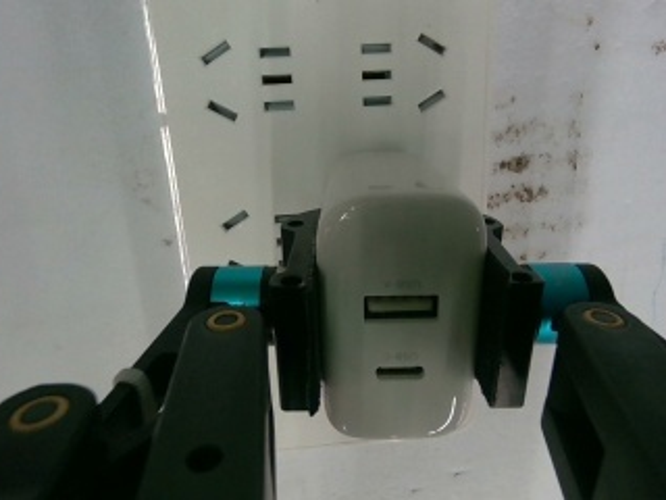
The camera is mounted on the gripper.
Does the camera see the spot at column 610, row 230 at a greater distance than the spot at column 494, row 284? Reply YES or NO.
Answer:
YES
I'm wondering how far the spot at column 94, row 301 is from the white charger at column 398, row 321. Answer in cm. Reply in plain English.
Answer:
It's about 11.7 cm.
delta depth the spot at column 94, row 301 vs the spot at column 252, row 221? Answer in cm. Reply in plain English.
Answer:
The spot at column 94, row 301 is farther by 3.3 cm.
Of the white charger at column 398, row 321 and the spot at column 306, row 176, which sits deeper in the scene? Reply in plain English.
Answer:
It's the spot at column 306, row 176.
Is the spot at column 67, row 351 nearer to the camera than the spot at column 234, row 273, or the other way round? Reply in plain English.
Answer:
The spot at column 234, row 273 is closest.
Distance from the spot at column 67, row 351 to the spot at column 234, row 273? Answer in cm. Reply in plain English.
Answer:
Looks like 10.6 cm.
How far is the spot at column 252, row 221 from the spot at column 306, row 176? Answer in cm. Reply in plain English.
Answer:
Best guess: 1.9 cm.
